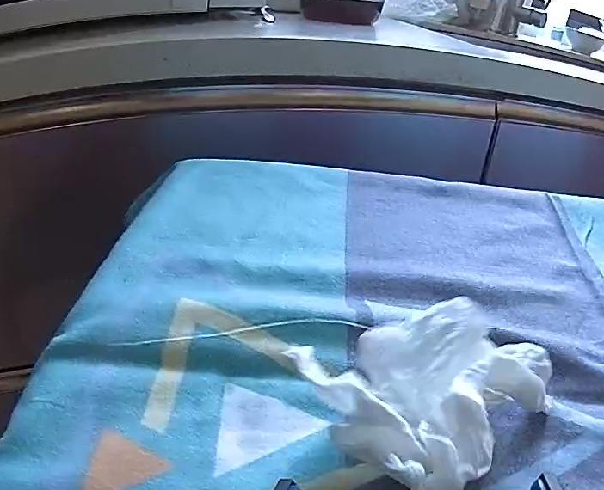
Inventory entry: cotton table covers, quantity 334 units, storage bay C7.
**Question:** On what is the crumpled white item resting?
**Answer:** On the patterned cloth.

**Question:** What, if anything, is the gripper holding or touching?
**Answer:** The gripper does not appear to be holding anything; only small dark tips are visible at the bottom edge.

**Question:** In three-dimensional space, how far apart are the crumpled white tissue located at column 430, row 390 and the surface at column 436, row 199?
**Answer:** 225 millimetres

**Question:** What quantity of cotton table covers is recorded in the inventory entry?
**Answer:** The recorded quantity is 334 units.

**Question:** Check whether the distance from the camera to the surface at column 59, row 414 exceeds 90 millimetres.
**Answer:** yes

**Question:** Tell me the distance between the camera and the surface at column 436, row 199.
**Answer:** 372 millimetres

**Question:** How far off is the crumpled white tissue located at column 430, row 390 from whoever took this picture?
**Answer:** 169 millimetres

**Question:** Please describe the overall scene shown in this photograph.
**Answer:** A surface covered with a teal and purple cloth bearing geometric shapes stands in front of dark cabinet panels. A crumpled white piece of thin material lies on the cloth, with a thin pale strand extending to its left. Behind it, a light-coloured counter holds several partly visible items.

